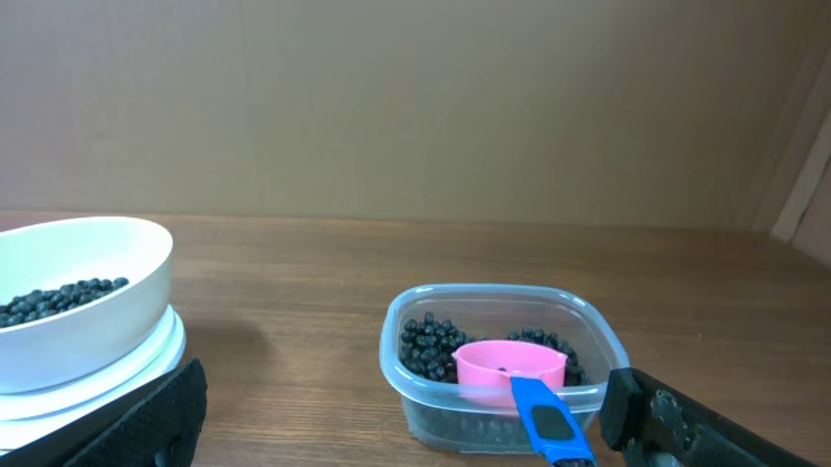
fingertip-to-white bowl located at (56, 253) lateral offset - 30.7cm left.
the white bowl located at (56, 253) camera range - 35.9cm.
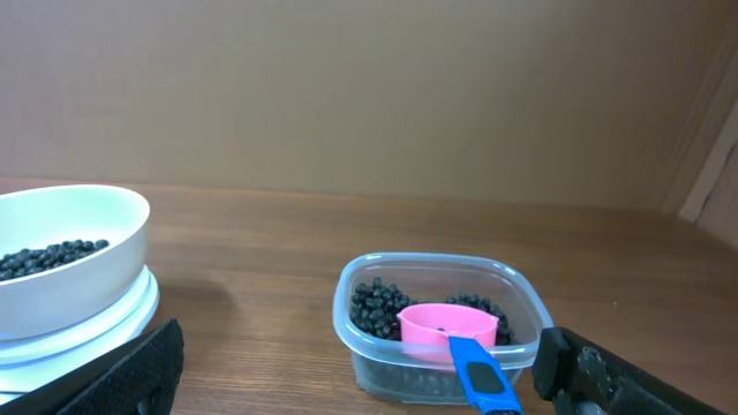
fingertip-to-white bowl located at (88, 212) lateral offset - 27.6cm left.
the white bowl located at (88, 212) camera range - 36.6cm.
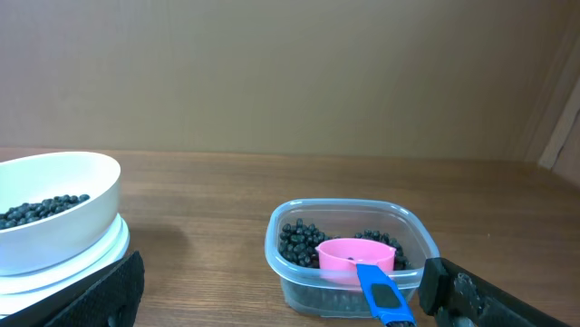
fingertip-to-white bowl located at (39, 177) lateral offset - 30.7cm left.
the white bowl located at (39, 177) camera range - 35.9cm.
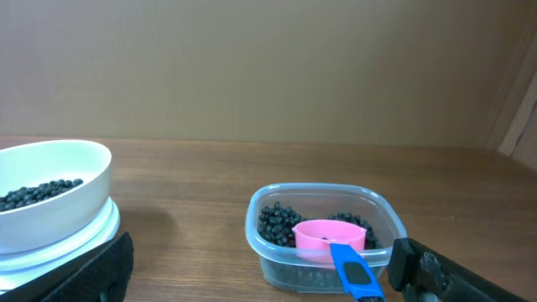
fingertip-to-white bowl located at (36, 225) lateral offset - 21.6cm left.
the pink scoop located at (331, 229) camera range - 31.8cm.
